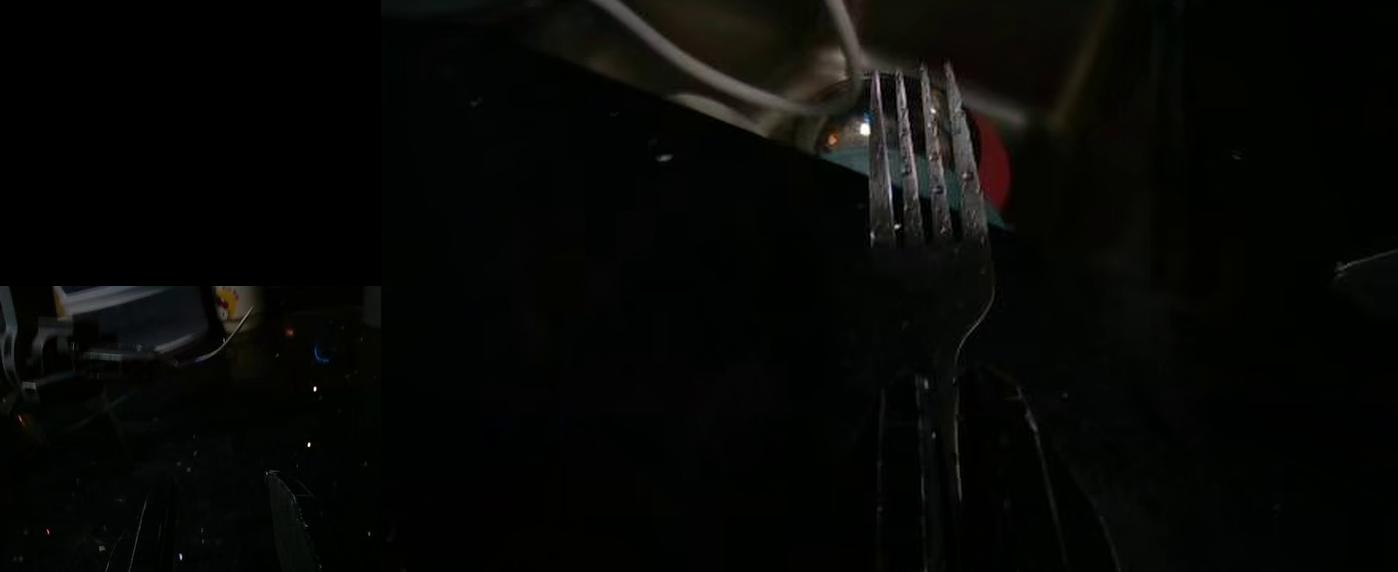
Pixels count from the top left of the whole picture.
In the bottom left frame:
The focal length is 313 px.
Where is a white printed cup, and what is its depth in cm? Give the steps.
Location: (238, 296)
Edges: (214, 305), (263, 297)
Span in pixels = sqrt((263 - 214)^2 + (305 - 297)^2) = 50 px
Actual span ≈ 8.5 cm
Depth = focal length * actual span / span in pixels = 313 * 8.5 / 50 = 53.2 cm
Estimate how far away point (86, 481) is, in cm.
25.3
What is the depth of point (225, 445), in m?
0.253
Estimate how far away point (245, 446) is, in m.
0.247
